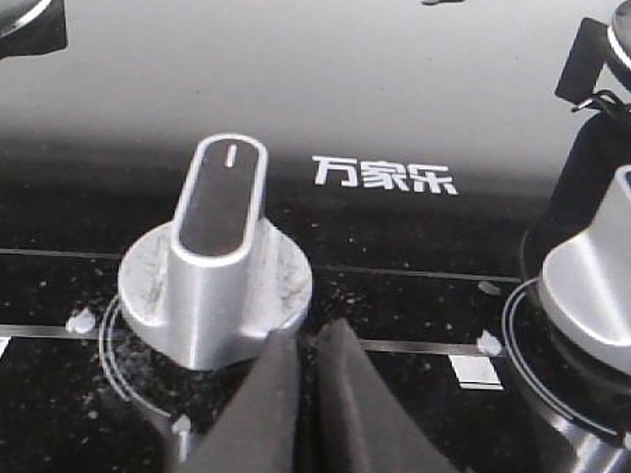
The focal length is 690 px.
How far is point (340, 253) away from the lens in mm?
195

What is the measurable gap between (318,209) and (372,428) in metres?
0.14

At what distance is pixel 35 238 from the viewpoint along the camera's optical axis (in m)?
0.18

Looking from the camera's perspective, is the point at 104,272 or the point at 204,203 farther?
the point at 104,272

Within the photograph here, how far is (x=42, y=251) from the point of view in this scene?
0.589 ft

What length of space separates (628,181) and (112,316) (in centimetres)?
12.6

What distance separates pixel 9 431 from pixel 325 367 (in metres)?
0.08

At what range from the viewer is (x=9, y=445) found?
0.14 m

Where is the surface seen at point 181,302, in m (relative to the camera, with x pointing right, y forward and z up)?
(-0.026, 0.134, -0.013)

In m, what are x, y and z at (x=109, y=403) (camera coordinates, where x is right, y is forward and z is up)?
(-0.043, 0.149, -0.035)

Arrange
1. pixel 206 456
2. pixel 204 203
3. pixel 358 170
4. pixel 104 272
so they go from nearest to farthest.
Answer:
pixel 206 456, pixel 204 203, pixel 104 272, pixel 358 170

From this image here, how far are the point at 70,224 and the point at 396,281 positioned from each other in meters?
0.09

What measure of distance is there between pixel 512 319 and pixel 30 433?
0.12m

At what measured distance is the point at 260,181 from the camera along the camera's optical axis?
14.8cm

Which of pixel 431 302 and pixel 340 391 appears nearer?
pixel 340 391

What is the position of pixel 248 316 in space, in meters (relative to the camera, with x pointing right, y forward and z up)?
(-0.014, 0.143, -0.016)

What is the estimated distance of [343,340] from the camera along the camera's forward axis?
9.5 centimetres

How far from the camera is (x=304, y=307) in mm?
153

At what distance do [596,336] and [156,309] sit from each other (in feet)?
0.32

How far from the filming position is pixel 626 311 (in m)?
0.15

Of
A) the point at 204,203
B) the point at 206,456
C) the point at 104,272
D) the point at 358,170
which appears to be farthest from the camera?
the point at 358,170

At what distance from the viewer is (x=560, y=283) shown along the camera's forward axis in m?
0.17

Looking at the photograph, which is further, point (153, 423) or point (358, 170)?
point (358, 170)
